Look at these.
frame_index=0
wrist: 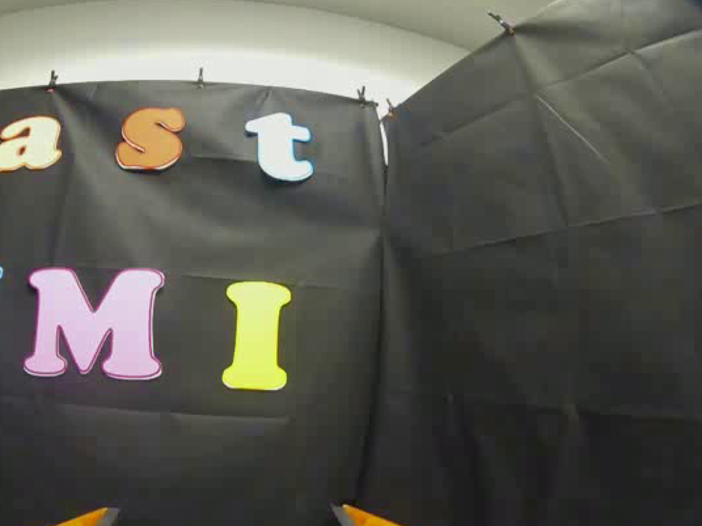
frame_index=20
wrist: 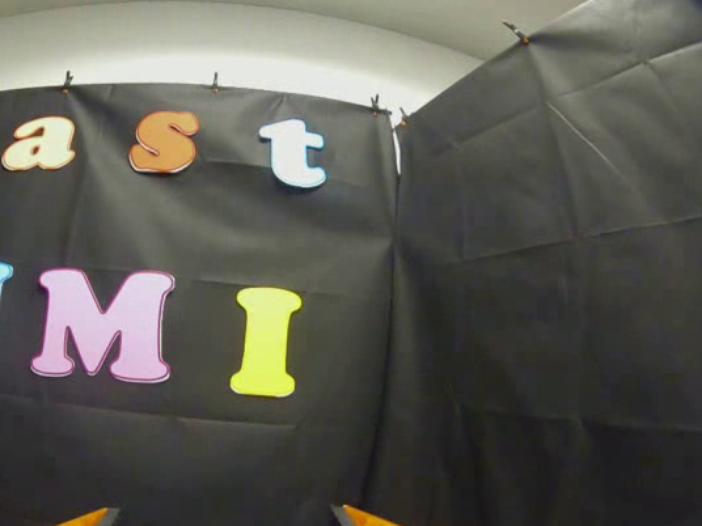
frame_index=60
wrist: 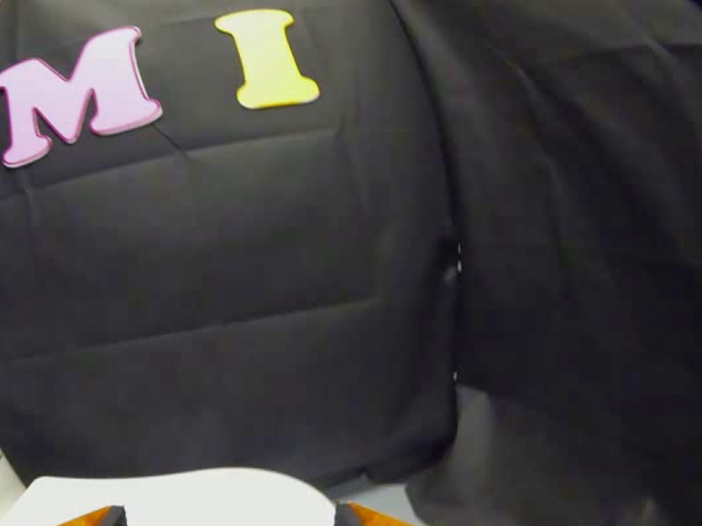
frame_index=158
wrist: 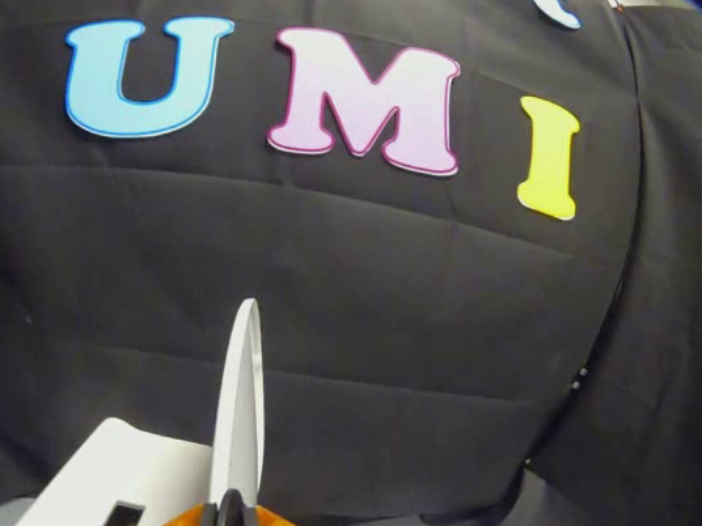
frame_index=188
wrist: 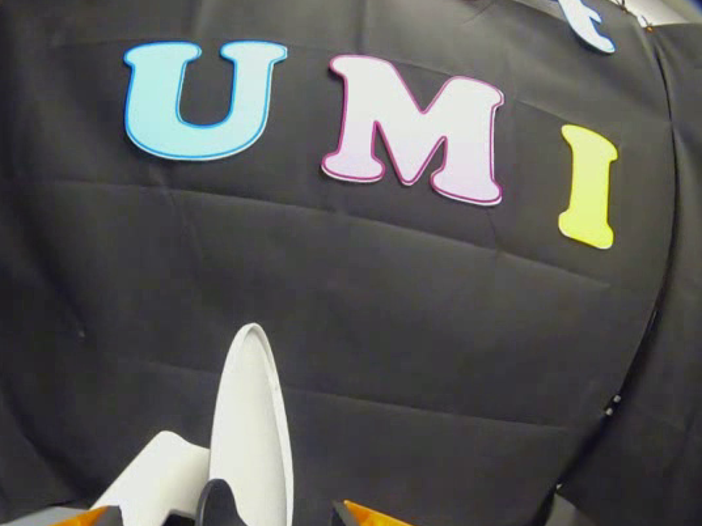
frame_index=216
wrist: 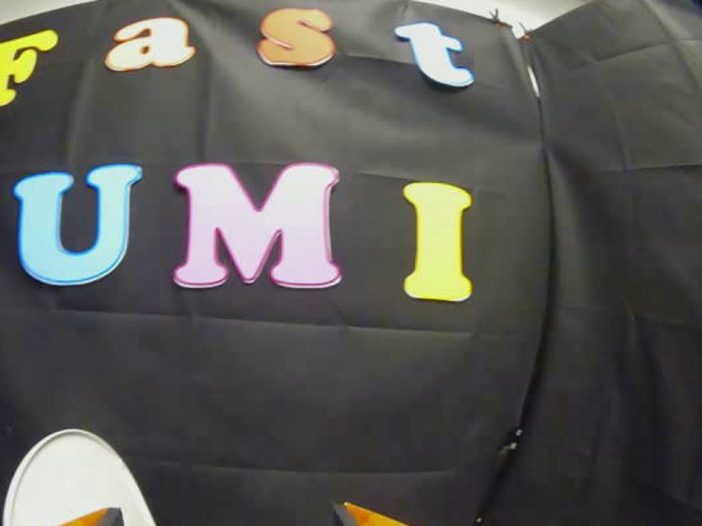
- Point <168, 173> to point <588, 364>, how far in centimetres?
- 110.2 cm
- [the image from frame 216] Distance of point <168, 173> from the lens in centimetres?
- 90.4 cm
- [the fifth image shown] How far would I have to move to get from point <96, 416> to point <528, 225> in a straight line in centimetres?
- 111.7 cm
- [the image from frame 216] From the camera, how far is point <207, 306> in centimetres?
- 88.9 cm
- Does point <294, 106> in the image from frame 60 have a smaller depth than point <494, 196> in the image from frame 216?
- yes
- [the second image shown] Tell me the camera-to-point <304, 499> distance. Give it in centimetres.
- 90.7 cm
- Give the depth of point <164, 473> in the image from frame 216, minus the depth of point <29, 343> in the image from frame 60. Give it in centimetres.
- 11.4 cm
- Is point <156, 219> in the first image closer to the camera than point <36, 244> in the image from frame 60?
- no
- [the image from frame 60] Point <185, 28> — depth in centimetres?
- 76.2 cm
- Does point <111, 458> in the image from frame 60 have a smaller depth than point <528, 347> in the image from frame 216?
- yes
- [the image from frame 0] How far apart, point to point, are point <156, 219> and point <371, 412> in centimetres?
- 81.5 cm
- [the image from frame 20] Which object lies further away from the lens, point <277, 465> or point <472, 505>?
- point <277, 465>
